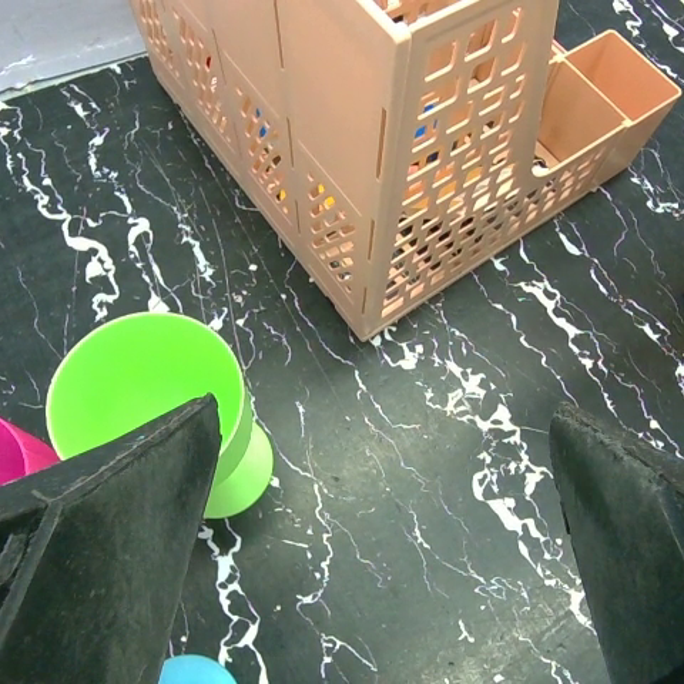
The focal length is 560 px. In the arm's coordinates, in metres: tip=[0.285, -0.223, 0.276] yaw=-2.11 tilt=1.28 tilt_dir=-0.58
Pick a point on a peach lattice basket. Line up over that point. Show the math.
Peach lattice basket: pixel (403, 136)
Going straight down, the gripper lands at: (344, 519)
Offset right in the image ~ 0.012 m
Offset up in the image ~ 0.132 m
Image right, in the arm's axes = (cos(yaw), sin(yaw)) = (cos(-2.11), sin(-2.11)) = (-0.513, -0.858)
Image up, in the arm's axes = (-sin(yaw), cos(yaw)) = (0.858, -0.513)
Move = offset right * image right + offset up * image up = 0.012 * (-0.513, -0.858) + 0.132 * (0.858, -0.513) = (0.107, -0.078) m
Target = tip + move = (0.285, -0.223) + (0.107, -0.078) = (0.392, -0.301) m
Length of the move = sqrt(0.107**2 + (-0.078)**2) = 0.132 m
Lined up to begin with (within 0.02 m)? 0.132 >= 0.02, so no
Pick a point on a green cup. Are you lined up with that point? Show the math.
Green cup: pixel (140, 364)
Going straight down, the gripper lands at: (344, 519)
Offset right in the image ~ -0.106 m
Offset up in the image ~ 0.056 m
Image right, in the arm's axes = (cos(yaw), sin(yaw)) = (cos(-2.11), sin(-2.11)) = (-0.513, -0.858)
Image up, in the arm's axes = (-sin(yaw), cos(yaw)) = (0.858, -0.513)
Move = offset right * image right + offset up * image up = -0.106 * (-0.513, -0.858) + 0.056 * (0.858, -0.513) = (0.102, 0.062) m
Target = tip + move = (0.285, -0.223) + (0.102, 0.062) = (0.387, -0.161) m
Length of the move = sqrt(0.102**2 + 0.062**2) = 0.119 m
Lined up (within 0.02 m)? 0.119 >= 0.02, so no
